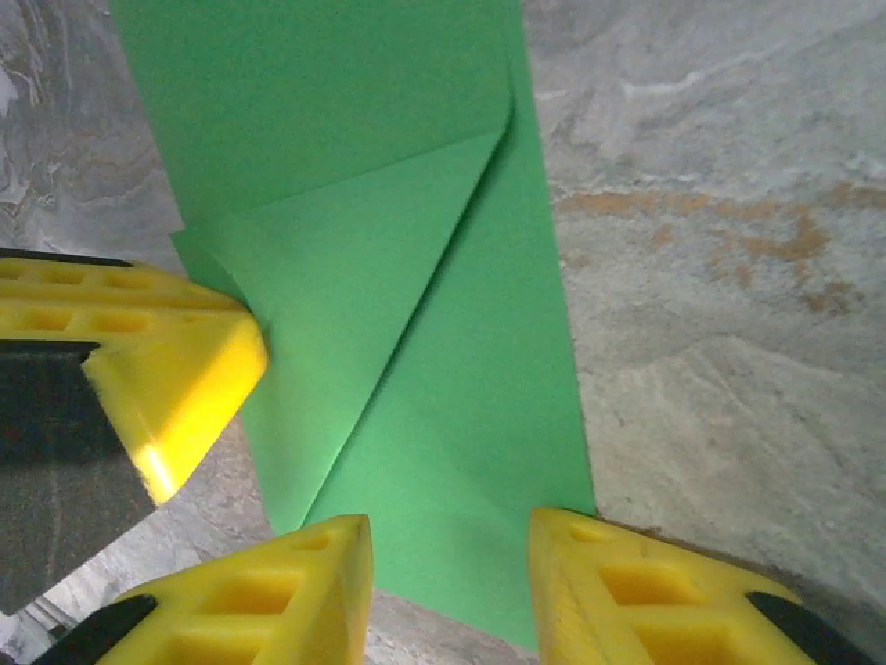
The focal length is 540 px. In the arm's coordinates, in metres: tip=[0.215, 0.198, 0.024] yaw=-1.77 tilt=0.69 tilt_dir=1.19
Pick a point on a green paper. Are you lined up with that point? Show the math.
Green paper: pixel (349, 144)
Going straight down, the gripper lands at: (488, 505)
Gap right in the image ~ -0.028 m
Gap up in the image ~ 0.065 m
Image right, in the arm's axes = (cos(yaw), sin(yaw)) = (cos(-1.77), sin(-1.77)) = (-0.198, -0.980)
Image up, in the arm's axes = (-sin(yaw), cos(yaw)) = (0.980, -0.198)
Move = gap right * image right + gap up * image up = -0.028 * (-0.198, -0.980) + 0.065 * (0.980, -0.198) = (0.069, 0.015) m
New position = tip + move = (0.215, 0.198) + (0.069, 0.015) = (0.284, 0.213) m
Length of the move = sqrt(0.069**2 + 0.015**2) = 0.071 m
Lined up (within 0.02 m)? 0.071 >= 0.02, so no
